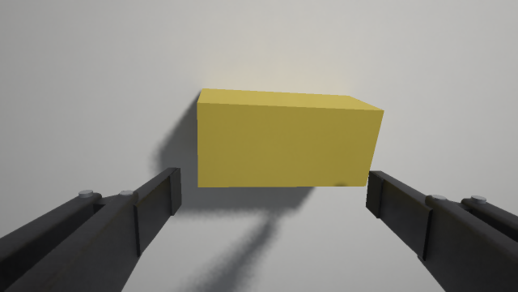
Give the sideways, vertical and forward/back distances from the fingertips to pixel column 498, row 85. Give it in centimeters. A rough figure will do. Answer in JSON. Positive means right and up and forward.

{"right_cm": 18, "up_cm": 6, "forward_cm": 7}

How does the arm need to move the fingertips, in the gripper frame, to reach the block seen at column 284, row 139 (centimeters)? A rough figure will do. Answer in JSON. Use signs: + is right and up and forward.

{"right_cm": 1, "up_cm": 3, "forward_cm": 1}

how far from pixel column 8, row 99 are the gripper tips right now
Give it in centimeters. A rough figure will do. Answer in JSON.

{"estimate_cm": 17}

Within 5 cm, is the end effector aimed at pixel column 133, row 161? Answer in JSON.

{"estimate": false}

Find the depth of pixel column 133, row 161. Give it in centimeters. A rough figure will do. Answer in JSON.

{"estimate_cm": 19}

